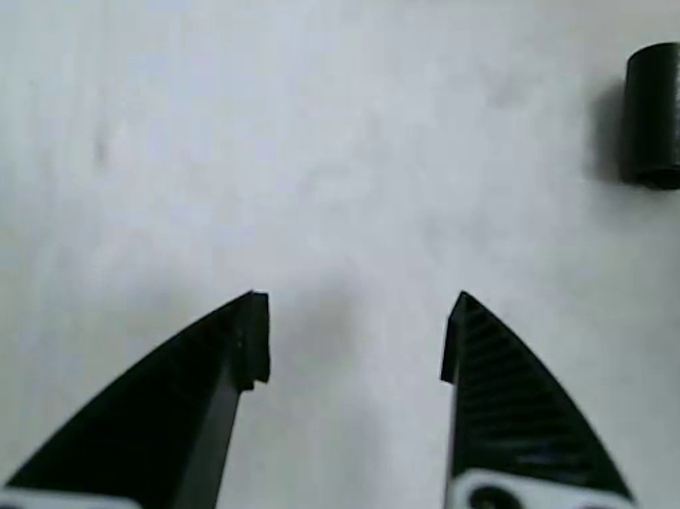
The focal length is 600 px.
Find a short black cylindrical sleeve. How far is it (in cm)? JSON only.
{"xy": [663, 119], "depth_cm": 14.6}
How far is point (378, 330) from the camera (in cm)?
15.7
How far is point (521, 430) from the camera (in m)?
0.09
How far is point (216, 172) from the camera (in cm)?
18.1
